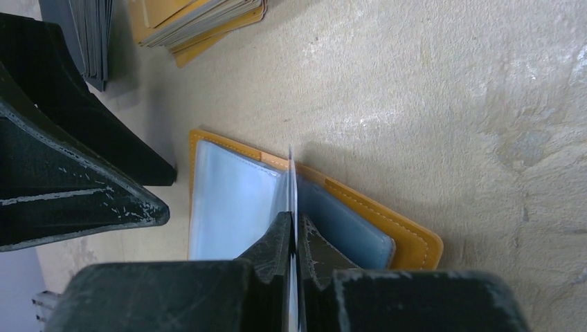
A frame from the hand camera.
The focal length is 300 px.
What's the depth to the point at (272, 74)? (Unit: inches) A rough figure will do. 6 inches
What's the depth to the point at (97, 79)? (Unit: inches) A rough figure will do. 10 inches
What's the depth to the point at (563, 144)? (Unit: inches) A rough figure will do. 4 inches
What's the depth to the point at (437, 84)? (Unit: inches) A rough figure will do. 4 inches
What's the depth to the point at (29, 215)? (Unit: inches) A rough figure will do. 6 inches
